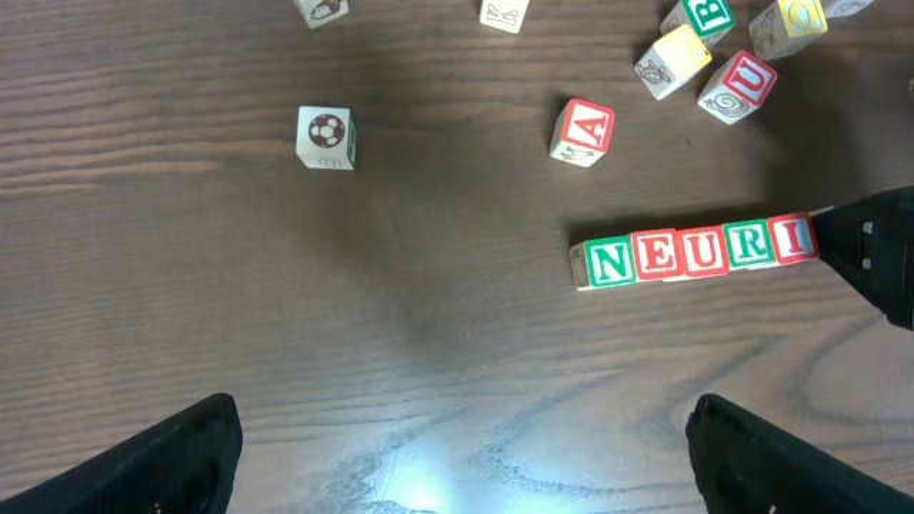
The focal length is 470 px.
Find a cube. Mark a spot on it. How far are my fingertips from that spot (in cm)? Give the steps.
Where the fingertips would meet: at (455, 421), depth ≈ 9.5 cm
Cube: at (324, 143), depth ≈ 27.6 cm
Forward = object depth − fingertip depth = 27.6 − 9.5 = 18.1 cm
Right of the fingertips ≈ -8.0 cm
Down from the fingertips ≈ -10.2 cm
Total distance = √(forward² + right² + down²) = √(18.1² + (-8.0)² + (-10.2)²) = 22.3 cm
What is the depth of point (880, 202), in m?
0.24
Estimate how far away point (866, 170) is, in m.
0.34
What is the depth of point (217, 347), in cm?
28.8
